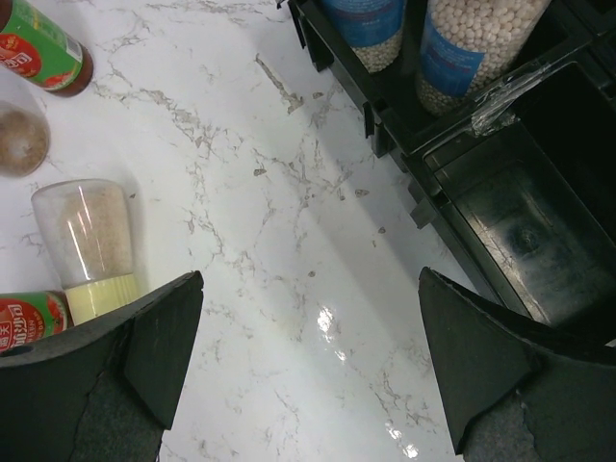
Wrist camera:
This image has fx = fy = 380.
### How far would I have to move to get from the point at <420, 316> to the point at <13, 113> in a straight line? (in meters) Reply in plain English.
roughly 0.373 m

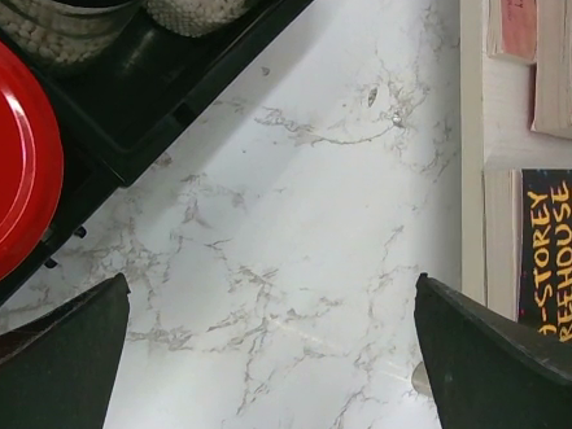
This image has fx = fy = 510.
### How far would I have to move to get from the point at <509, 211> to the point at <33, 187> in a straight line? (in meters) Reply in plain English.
roughly 0.248 m

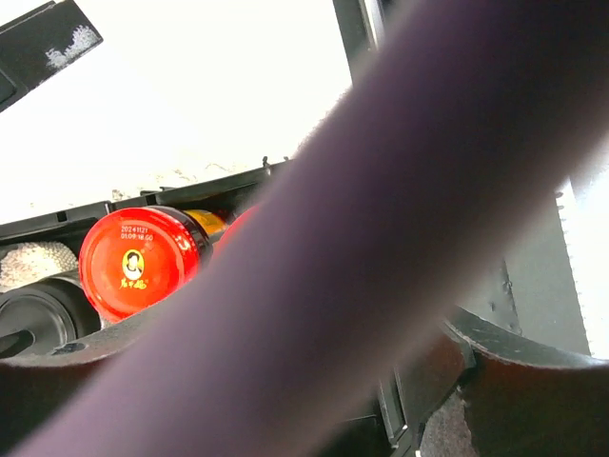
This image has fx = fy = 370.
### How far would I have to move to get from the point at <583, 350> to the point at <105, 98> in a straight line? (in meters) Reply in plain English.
roughly 0.475 m

